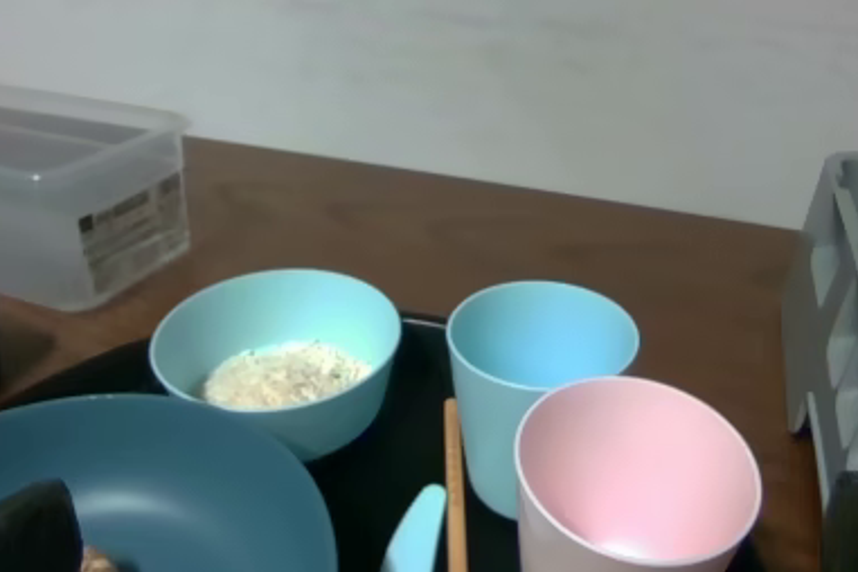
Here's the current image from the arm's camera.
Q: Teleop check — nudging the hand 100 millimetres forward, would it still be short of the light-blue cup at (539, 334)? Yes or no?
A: yes
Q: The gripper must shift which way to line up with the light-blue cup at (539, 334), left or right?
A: right
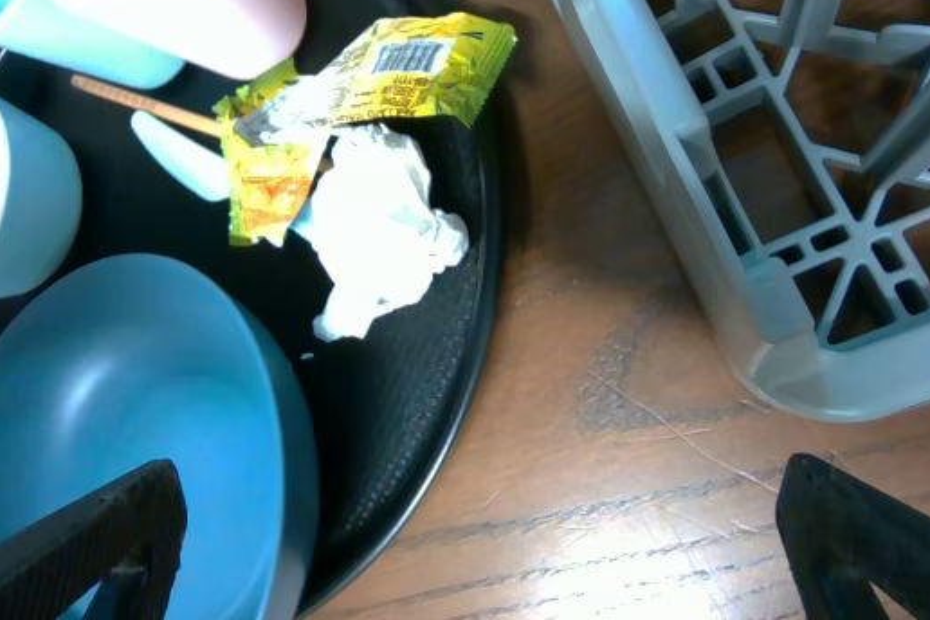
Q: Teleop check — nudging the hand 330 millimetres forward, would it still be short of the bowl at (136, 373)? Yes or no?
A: no
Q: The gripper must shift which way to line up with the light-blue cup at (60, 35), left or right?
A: left
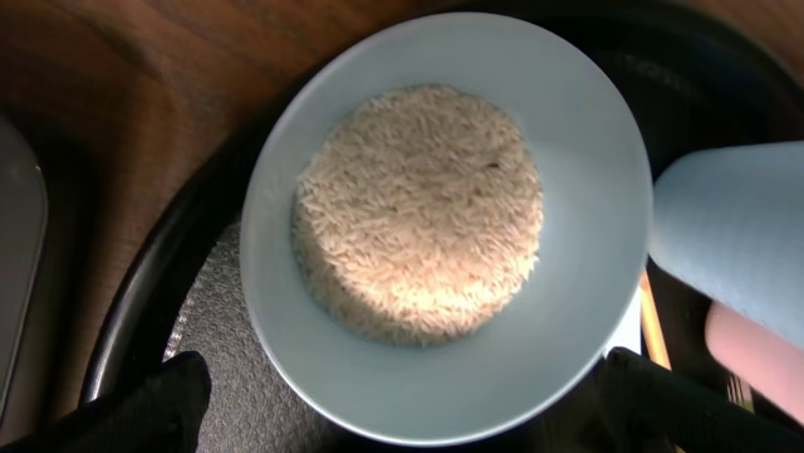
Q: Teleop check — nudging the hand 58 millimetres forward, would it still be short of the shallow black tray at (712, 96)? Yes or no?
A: yes
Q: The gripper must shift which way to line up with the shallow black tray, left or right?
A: right
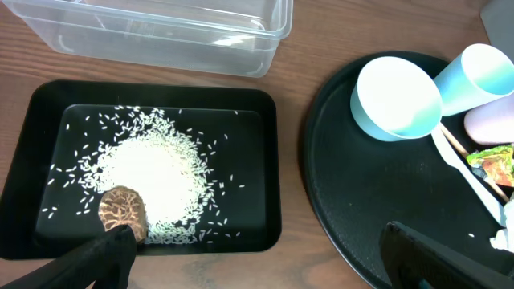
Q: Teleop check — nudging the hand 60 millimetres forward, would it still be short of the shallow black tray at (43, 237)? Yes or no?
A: yes
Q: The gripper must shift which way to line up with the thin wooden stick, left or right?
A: right
